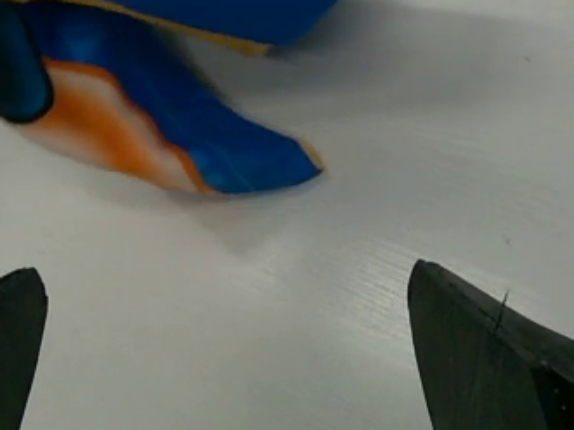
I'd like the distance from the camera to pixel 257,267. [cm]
41.9 centimetres

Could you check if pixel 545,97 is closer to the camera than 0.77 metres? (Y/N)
Y

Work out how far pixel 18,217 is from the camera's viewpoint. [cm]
52.8 centimetres

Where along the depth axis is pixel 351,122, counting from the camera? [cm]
42.2 centimetres

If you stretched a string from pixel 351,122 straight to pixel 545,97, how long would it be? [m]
0.111 metres

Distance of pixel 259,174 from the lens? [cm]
41.6 centimetres

